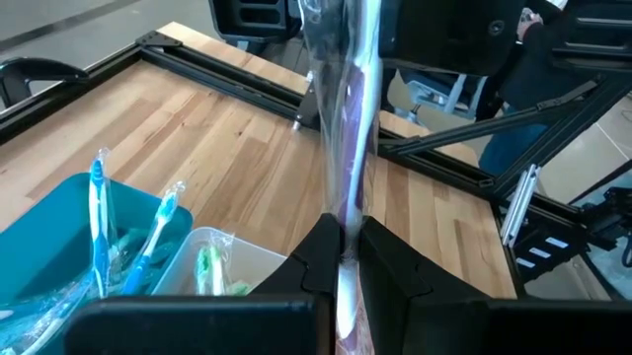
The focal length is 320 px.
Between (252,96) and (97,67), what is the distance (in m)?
0.25

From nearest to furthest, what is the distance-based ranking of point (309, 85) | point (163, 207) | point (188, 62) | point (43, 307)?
point (43, 307) < point (163, 207) < point (188, 62) < point (309, 85)

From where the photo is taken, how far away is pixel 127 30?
2188 mm

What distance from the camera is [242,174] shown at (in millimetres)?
478

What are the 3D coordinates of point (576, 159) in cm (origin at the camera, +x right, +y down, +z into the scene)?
(233.4, -19.0, 286.0)

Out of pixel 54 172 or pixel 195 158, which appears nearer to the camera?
pixel 54 172

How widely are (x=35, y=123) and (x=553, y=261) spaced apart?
97.1 centimetres

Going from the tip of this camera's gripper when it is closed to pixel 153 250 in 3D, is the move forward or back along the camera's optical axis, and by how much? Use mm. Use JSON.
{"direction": "forward", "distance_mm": 195}

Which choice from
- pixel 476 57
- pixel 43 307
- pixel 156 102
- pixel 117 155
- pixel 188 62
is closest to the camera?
pixel 476 57

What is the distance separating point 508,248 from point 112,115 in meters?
0.69

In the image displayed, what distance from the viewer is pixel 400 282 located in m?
0.06

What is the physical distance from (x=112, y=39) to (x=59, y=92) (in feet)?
6.66

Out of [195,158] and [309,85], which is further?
[309,85]

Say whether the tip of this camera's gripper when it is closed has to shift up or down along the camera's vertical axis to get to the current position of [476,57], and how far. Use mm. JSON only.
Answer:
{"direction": "up", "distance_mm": 62}

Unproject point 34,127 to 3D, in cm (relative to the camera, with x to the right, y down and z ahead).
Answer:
(-36.8, -6.8, 40.9)

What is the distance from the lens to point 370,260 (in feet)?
0.27

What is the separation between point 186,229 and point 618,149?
3631mm

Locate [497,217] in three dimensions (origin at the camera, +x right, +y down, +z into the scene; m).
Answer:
(0.350, 0.073, 0.622)

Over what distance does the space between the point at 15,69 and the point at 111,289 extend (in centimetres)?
36.1

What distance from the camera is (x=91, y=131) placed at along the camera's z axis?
436mm

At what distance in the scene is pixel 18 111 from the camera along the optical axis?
40.0 cm

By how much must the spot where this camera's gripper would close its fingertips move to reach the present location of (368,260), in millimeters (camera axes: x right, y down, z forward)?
(3, 2, -27)

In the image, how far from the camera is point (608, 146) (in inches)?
110.61

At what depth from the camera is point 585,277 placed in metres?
2.06

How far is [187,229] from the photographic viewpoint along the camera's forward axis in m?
0.33

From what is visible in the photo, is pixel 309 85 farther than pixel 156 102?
Yes

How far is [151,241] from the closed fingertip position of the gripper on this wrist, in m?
0.26
